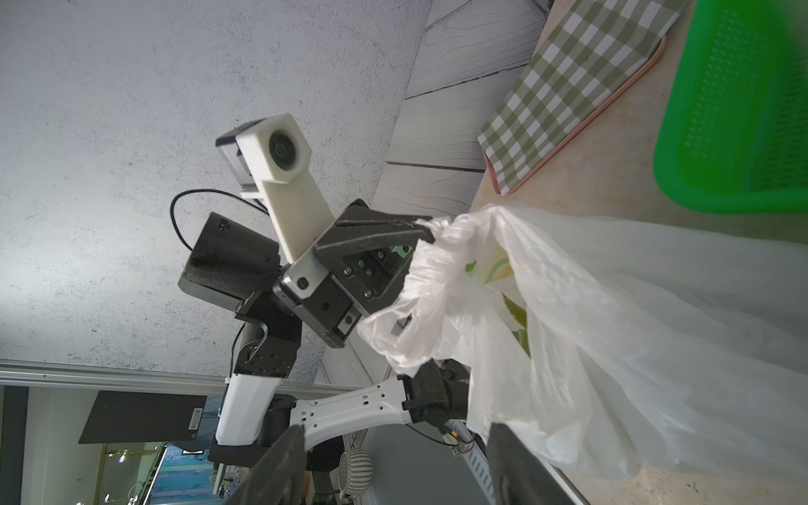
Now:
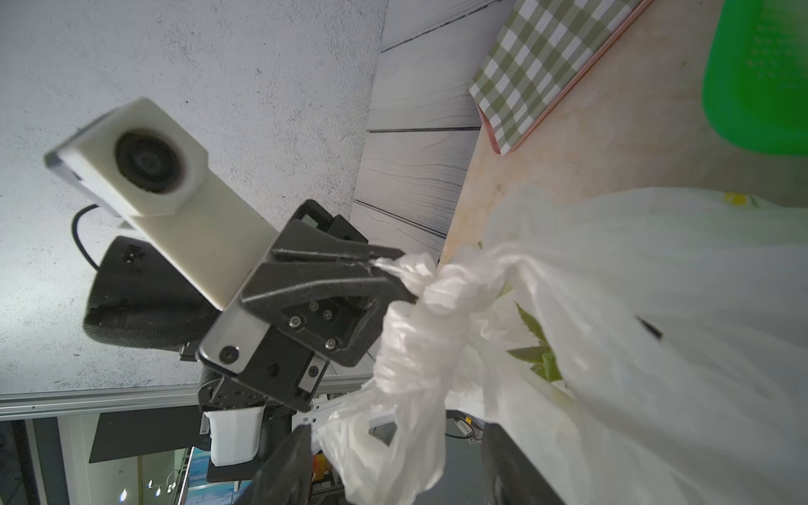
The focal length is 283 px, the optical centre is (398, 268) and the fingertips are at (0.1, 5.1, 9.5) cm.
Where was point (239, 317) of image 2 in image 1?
[311, 262]
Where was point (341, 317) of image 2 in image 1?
[377, 276]
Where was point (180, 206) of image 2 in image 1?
[292, 180]
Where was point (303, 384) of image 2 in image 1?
[341, 327]
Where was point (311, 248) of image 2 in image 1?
[369, 218]
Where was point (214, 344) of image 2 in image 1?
[295, 273]
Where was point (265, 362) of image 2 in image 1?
[321, 298]
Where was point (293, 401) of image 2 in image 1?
[332, 335]
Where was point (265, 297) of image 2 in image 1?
[335, 246]
